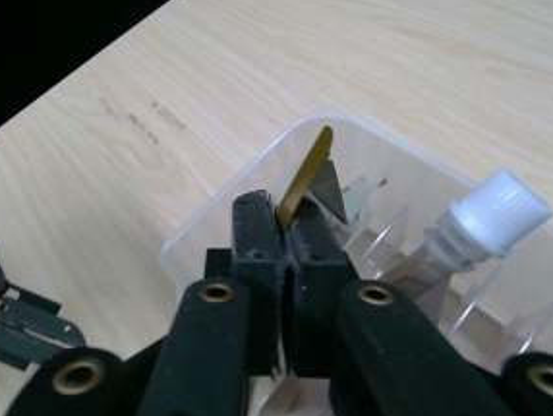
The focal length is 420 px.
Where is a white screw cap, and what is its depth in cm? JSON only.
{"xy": [501, 211], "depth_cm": 10.7}
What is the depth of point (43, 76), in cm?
55.4
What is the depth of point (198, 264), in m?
0.232
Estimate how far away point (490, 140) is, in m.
0.295
